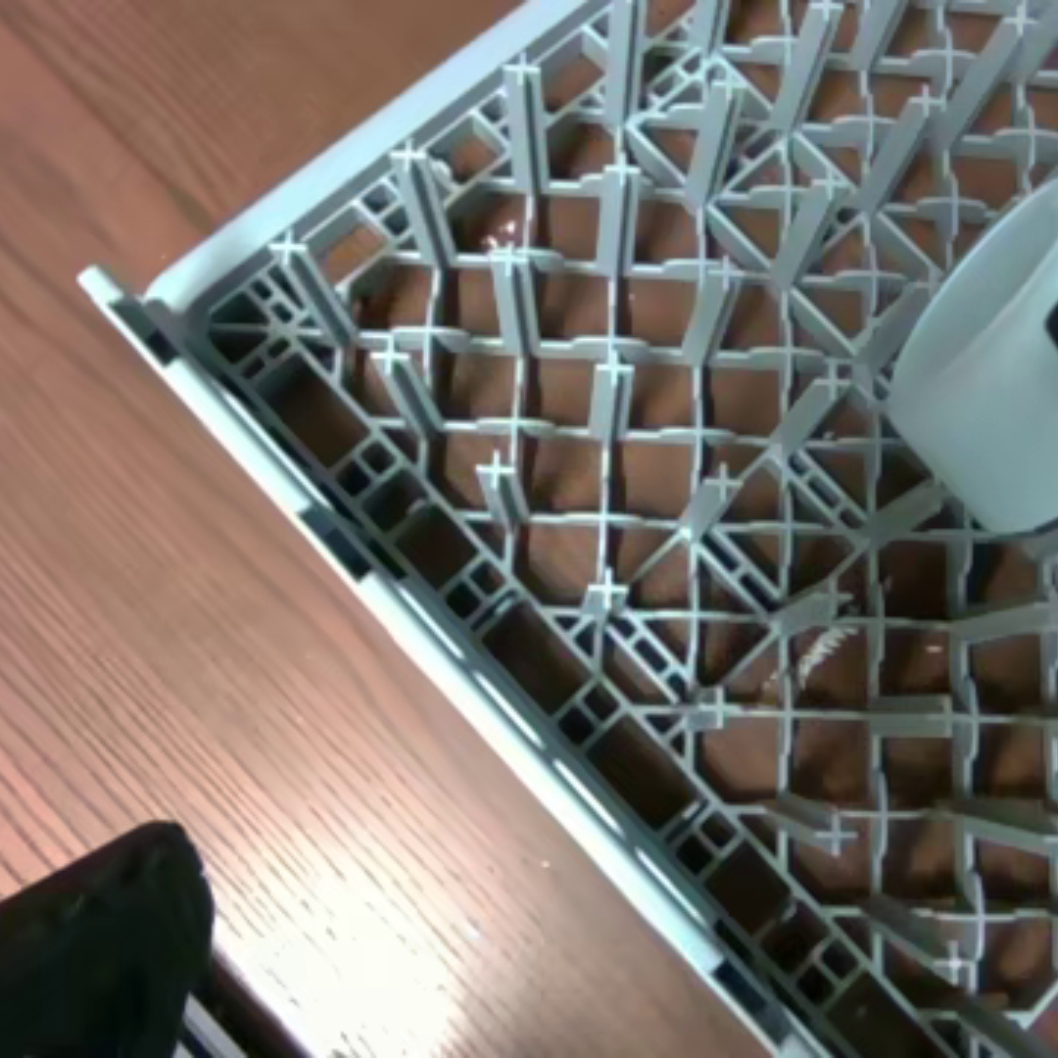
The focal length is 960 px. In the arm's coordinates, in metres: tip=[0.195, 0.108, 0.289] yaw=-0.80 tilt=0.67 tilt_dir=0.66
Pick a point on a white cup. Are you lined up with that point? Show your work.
White cup: at (991, 412)
Where the gripper would land, going straight down: (575, 779)
Error right in the picture ≈ 0.110 m
Error up in the picture ≈ 0.101 m
Picture right, in the arm's axes = (cos(yaw), sin(yaw)) = (cos(-0.80), sin(-0.80)) = (0.697, -0.717)
Picture up, in the arm's axes = (-sin(yaw), cos(yaw)) = (0.717, 0.697)
Move = error right · picture right + error up · picture up = 0.110 · (0.697, -0.717) + 0.101 · (0.717, 0.697) = (0.149, -0.008) m
New position = tip + move = (0.195, 0.108) + (0.149, -0.008) = (0.344, 0.100) m
Length of the move = √(0.149² + (-0.008)²) = 0.149 m
Lined up (within 0.02 m)? 0.149 ≥ 0.02, so no
